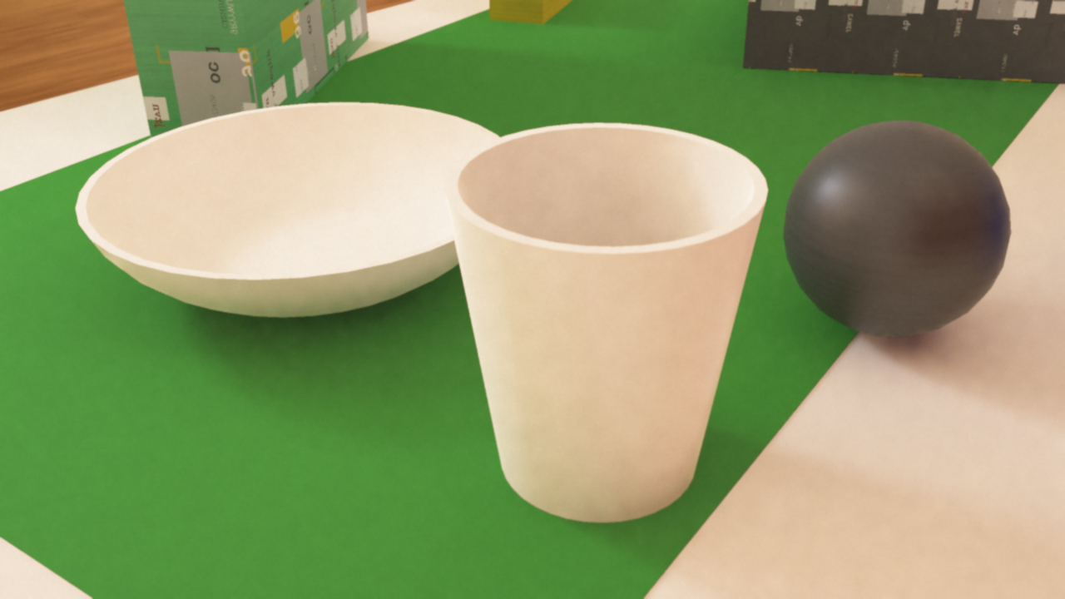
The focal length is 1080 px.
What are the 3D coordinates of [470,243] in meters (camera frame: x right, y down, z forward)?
(-0.014, -0.012, 0.237)

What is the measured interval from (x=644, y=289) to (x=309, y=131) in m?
0.249

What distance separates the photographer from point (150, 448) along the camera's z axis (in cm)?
29.7

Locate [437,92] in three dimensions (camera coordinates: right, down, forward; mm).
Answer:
(-49, -106, 553)

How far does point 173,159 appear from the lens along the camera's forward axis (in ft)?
1.346

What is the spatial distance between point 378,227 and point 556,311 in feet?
0.623

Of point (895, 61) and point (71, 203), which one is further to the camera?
point (895, 61)

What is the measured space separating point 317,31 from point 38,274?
217 millimetres

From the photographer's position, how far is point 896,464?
11.36 inches

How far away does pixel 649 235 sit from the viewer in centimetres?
28.8

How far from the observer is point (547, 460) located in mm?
261

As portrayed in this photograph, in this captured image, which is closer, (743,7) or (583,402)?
(583,402)

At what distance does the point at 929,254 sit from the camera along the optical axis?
0.303 metres

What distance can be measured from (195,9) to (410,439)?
0.825 feet

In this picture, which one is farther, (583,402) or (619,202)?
(619,202)

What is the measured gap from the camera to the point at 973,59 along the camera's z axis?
21.89 inches

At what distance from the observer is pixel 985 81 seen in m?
0.560
